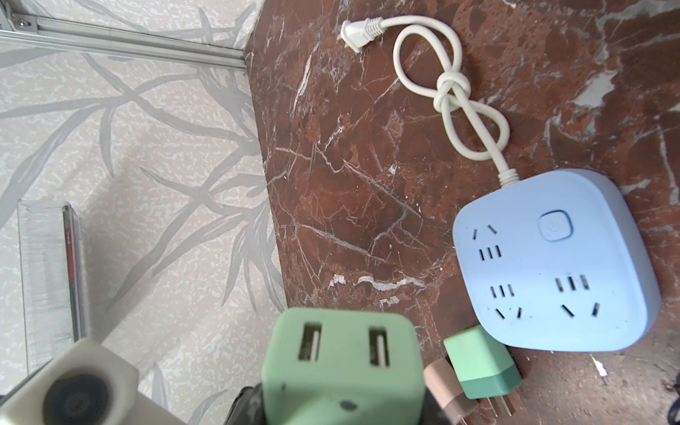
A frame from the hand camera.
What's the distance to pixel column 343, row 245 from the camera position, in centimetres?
That's 42.1cm.
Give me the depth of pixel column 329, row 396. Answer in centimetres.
It's about 6.8cm away.
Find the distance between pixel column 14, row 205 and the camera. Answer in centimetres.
Roughly 49.8cm from the viewpoint.
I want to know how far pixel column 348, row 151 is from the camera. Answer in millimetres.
It's 390mm away.
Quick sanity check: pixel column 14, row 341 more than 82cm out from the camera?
No
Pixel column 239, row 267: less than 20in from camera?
No
